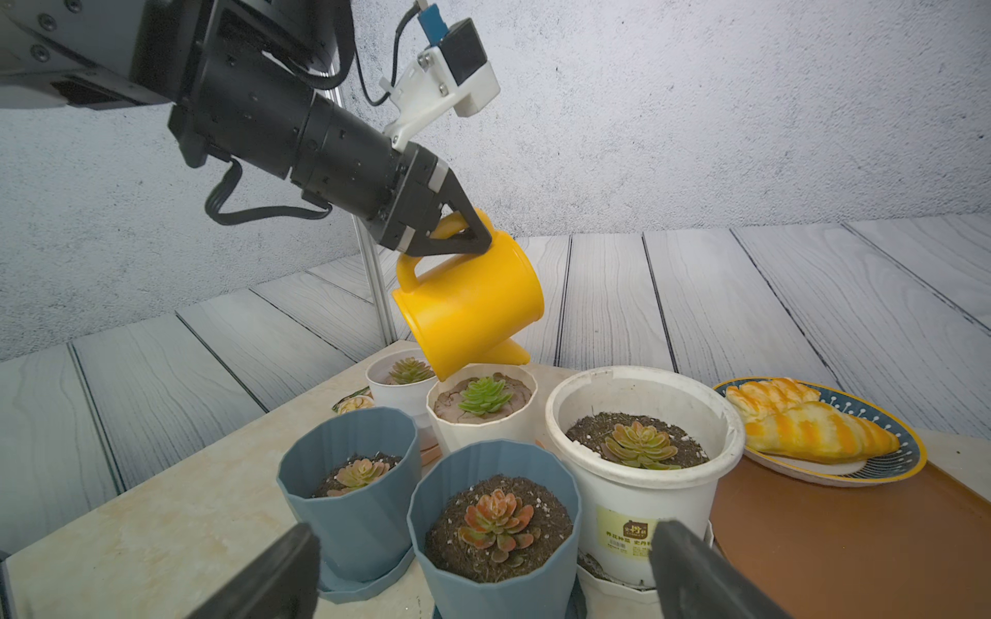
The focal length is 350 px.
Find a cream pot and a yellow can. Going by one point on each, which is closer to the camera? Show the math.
Cream pot: at (483, 429), depth ≈ 35.7 cm
Yellow can: at (470, 305), depth ≈ 30.3 cm
Comparison: 30.3 < 35.7
Closer to the camera: yellow can
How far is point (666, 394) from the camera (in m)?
0.369
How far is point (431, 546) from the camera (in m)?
0.285
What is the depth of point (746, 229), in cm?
49.3
